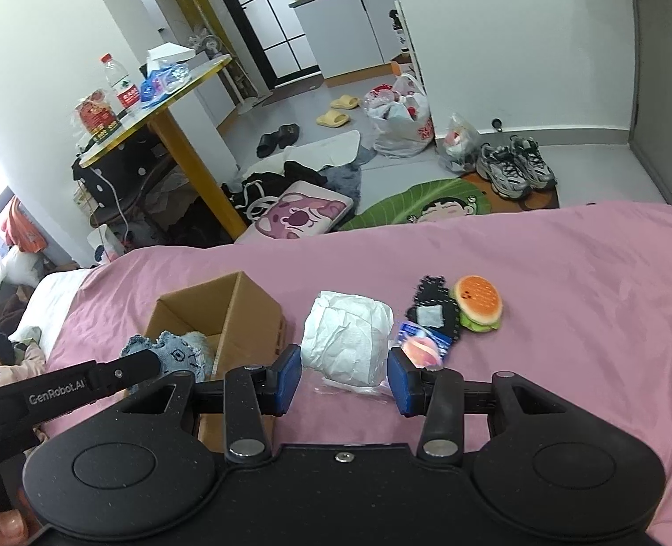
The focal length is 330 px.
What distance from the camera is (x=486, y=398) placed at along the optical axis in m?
0.08

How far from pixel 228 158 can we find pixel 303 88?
1204 mm

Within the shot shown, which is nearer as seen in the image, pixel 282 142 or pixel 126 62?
pixel 126 62

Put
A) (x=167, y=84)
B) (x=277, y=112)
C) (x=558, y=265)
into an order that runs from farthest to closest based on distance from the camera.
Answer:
(x=277, y=112) > (x=167, y=84) > (x=558, y=265)

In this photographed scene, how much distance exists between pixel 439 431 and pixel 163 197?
1.73 metres

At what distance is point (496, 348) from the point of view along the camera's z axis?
0.28m

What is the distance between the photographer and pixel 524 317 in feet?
0.94

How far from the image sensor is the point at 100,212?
121.7cm

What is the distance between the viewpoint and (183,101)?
1.38m

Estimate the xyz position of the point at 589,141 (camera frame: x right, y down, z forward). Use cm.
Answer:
(104.5, -54.8, 98.4)

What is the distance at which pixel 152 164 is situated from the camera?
125.5 centimetres

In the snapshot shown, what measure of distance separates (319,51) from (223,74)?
3.096ft

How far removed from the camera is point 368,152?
4.706ft

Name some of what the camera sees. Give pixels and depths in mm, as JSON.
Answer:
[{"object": "pink bear cushion", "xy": [296, 215], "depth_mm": 1142}, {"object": "green rug", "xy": [424, 201], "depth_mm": 1111}, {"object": "plush hamburger", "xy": [478, 304], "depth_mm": 291}, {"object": "pink bedsheet", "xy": [555, 356], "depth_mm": 249}, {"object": "box", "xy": [247, 317], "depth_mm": 320}, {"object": "yellow-legged table", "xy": [189, 158], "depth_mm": 945}]

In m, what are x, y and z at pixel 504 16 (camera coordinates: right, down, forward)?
(0.580, -0.897, 0.770)

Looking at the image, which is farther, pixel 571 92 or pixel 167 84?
pixel 571 92

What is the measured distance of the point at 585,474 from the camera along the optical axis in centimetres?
3.8

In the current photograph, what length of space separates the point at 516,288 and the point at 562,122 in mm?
1181
